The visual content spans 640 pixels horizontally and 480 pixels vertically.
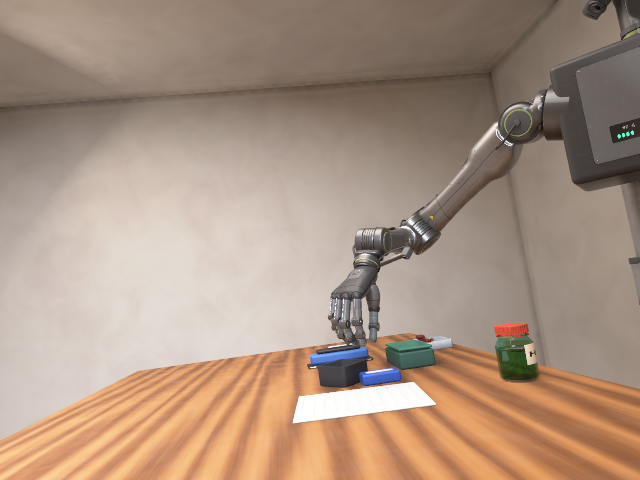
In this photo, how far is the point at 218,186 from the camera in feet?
10.701

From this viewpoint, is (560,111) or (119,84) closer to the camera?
(560,111)

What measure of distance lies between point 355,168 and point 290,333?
4.449ft

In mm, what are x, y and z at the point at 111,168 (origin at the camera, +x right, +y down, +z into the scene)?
(-1542, -529, 3202)

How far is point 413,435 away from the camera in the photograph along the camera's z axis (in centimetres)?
59.0

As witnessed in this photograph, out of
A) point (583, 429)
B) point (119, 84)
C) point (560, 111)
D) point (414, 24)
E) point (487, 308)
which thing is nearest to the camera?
point (583, 429)

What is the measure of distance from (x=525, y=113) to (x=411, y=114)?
99.59 inches

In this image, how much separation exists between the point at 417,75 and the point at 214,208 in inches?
76.56

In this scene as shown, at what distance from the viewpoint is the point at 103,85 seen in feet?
10.067

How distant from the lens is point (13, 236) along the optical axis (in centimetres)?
306.8

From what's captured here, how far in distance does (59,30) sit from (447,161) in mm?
2753

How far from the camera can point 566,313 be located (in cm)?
301.5

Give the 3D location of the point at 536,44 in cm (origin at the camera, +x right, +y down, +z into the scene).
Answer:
(150.7, -136.0, 301.2)

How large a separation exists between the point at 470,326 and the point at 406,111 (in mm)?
1768

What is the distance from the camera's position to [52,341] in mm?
2998

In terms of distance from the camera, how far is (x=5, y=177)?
3119 millimetres

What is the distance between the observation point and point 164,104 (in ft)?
10.854

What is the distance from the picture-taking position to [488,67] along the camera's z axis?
3530 mm

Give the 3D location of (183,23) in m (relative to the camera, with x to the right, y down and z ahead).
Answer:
(-0.794, -1.260, 2.519)

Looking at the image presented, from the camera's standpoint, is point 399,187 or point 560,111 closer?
point 560,111

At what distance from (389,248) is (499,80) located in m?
3.051

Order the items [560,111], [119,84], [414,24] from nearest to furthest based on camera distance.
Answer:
[560,111] → [414,24] → [119,84]
